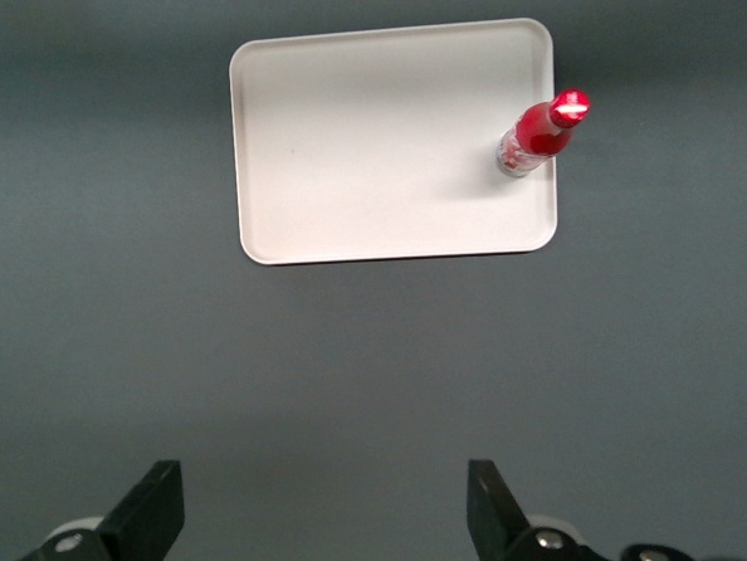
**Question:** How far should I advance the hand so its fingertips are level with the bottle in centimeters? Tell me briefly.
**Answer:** About 30.0 cm, forward only.

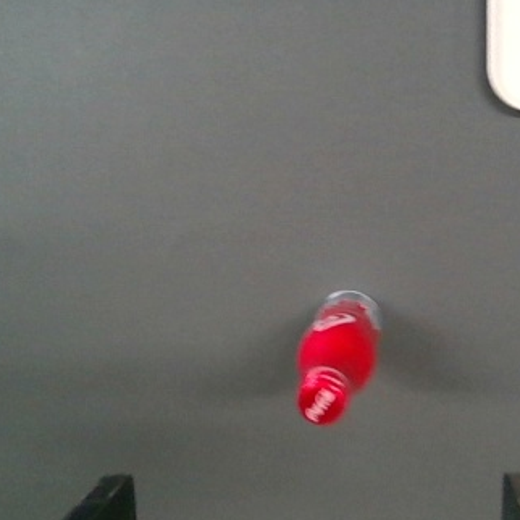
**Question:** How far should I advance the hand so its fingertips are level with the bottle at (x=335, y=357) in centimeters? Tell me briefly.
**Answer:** About 22.1 cm, forward only.

